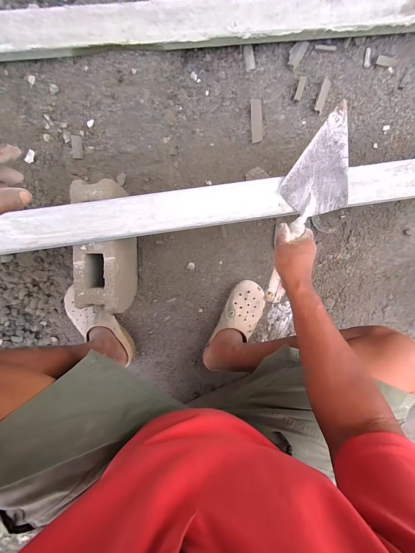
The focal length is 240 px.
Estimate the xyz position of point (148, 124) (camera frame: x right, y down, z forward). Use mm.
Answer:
(-163, -423, 665)

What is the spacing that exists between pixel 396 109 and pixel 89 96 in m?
0.88

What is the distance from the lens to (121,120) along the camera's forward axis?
66.1 centimetres

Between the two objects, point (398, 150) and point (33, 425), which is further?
point (398, 150)

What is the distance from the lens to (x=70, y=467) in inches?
13.12

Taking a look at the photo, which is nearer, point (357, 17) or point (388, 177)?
point (388, 177)

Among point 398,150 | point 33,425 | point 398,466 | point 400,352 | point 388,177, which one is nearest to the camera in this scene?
point 398,466

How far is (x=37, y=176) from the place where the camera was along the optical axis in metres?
0.70

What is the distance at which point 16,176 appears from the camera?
12.79 inches

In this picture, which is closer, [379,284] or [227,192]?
[227,192]

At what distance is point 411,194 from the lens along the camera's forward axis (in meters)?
0.52

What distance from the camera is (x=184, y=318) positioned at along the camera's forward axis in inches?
29.24

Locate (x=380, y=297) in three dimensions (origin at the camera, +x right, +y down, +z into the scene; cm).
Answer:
(51.8, 6.2, 71.8)

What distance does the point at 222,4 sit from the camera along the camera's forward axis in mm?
573

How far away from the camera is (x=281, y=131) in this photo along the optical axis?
687mm

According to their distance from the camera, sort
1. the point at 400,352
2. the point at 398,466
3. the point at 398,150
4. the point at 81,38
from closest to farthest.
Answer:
the point at 398,466 < the point at 400,352 < the point at 81,38 < the point at 398,150

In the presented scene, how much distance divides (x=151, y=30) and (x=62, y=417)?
2.768 feet

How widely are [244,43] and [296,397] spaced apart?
84.3 cm

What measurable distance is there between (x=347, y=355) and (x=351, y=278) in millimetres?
476

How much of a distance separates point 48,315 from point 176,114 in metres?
0.72

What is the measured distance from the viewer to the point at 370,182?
511 mm

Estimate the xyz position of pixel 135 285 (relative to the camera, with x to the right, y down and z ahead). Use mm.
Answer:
(-211, 27, 698)

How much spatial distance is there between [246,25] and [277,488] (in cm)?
88.5
